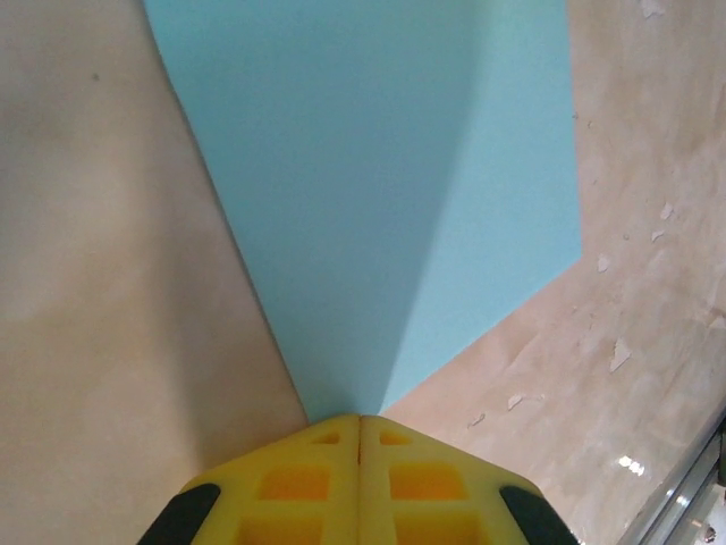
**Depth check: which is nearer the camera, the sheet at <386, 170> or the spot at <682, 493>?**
That would be the sheet at <386, 170>.

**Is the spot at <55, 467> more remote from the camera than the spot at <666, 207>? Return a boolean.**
false

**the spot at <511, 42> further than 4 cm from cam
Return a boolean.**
true

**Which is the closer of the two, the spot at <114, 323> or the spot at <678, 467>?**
It's the spot at <114, 323>.

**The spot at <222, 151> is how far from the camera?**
Depth: 6.8 cm.

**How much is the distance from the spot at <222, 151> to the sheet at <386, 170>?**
Approximately 3.2 cm.

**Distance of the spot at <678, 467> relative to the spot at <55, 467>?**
That's roughly 28.2 cm.

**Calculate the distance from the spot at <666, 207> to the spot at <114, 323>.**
I'd say 18.5 cm.

